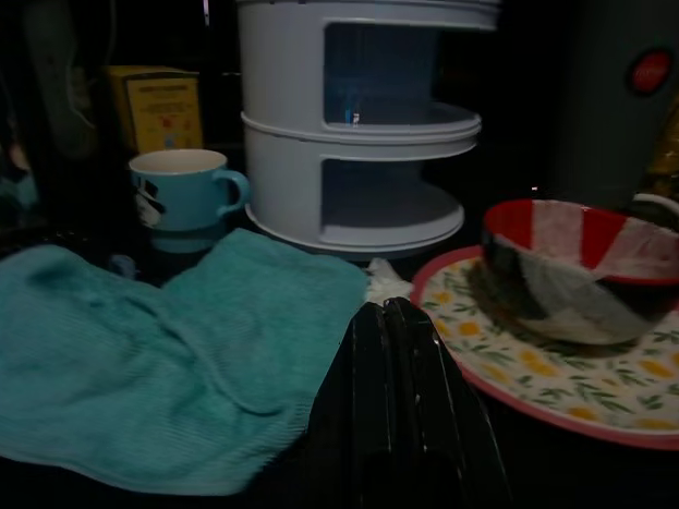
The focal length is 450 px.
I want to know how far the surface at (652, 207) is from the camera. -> 22.0 inches
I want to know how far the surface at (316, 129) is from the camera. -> 13.8 inches
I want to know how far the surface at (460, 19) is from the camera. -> 13.0 inches
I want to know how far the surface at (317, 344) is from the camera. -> 10.4 inches
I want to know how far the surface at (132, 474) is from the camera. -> 7.6 inches
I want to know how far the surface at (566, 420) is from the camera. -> 8.5 inches
